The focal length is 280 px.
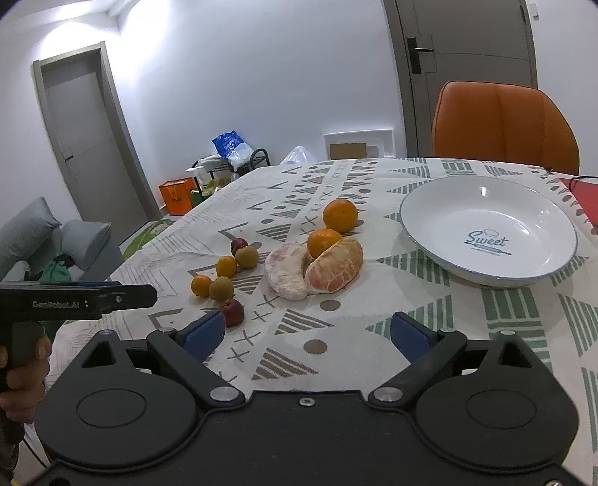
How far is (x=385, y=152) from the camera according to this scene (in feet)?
5.342

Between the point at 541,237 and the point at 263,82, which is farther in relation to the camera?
the point at 263,82

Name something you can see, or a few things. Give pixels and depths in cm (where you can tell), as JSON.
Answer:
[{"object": "empty plate", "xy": [441, 247]}, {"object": "pomelo", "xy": [335, 267], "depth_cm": 25.6}]

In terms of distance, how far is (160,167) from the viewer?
2456mm

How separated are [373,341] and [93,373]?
190 millimetres

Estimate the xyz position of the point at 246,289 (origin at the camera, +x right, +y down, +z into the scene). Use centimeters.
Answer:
(-6.5, 4.5, 29.0)

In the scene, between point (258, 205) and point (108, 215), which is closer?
point (258, 205)

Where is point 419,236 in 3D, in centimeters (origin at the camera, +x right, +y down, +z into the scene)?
(11.3, -1.0, 26.6)

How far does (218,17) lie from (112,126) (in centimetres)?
147.8

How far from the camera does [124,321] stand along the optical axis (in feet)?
0.897

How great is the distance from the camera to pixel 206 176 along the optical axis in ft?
6.763

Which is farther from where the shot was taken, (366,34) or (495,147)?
(366,34)

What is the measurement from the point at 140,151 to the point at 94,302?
2.813m

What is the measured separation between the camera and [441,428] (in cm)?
4.2

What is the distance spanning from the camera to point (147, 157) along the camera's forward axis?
2.375m

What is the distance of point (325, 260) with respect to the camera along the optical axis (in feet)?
0.838

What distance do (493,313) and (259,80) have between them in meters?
1.952

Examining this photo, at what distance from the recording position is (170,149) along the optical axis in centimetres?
226.9
